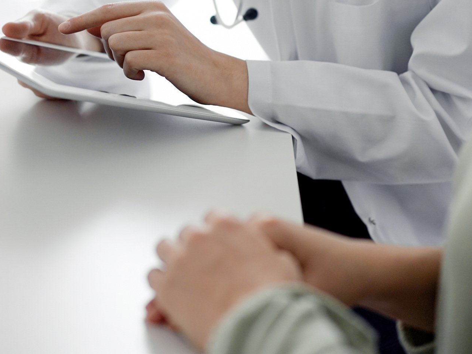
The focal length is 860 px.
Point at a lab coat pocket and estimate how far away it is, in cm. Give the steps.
Position in the image: (378, 28)
Endpoints: (328, 54), (428, 0)
Size in pixels = √((428 − 328)² + (54 − 0)²) = 114 px
Actual size ≈ 9.8 cm
Distance from the camera = focal length × actual size ÷ size in pixels = 860 × 9.8 ÷ 114 = 73.9 cm
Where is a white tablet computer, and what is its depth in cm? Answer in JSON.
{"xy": [58, 90], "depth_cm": 62.2}
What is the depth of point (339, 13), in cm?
75.5
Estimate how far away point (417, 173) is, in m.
0.686
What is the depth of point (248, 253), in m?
0.454
